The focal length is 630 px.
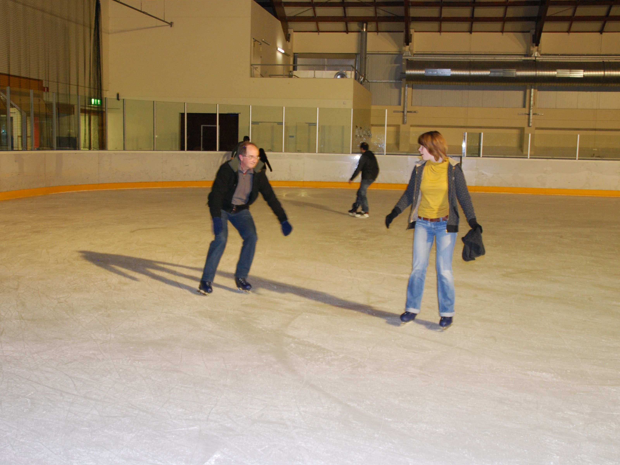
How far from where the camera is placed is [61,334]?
433 centimetres

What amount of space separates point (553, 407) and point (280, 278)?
3470 mm

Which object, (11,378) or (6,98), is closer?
(11,378)

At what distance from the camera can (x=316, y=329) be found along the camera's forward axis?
4.64 meters

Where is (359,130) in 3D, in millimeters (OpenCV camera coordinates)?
(1702, -3509, 21673)

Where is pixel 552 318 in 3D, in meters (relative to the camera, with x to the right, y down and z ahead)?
(1.92, 0.68, 5.07)

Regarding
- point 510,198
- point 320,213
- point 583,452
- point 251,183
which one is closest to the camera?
point 583,452

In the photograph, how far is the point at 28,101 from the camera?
1423cm

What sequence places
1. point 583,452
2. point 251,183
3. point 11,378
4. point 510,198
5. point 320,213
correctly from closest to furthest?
point 583,452, point 11,378, point 251,183, point 320,213, point 510,198

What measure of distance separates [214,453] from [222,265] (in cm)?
435

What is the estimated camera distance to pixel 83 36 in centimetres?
2167

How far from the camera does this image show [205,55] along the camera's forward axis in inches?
912

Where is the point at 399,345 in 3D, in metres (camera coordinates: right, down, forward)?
(0.61, 0.77, 4.31)

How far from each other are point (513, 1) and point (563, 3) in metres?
1.99

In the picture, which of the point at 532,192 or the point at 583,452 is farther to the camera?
the point at 532,192

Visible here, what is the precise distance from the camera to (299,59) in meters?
30.0

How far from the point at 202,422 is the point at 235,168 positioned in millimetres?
2817

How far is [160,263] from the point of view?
6958 millimetres

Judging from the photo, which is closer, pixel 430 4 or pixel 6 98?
pixel 6 98

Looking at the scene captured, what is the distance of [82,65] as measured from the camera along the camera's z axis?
21624 mm

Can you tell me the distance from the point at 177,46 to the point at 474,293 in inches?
787

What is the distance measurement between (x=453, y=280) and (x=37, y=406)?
138 inches

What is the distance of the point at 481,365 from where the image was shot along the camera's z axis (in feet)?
12.9
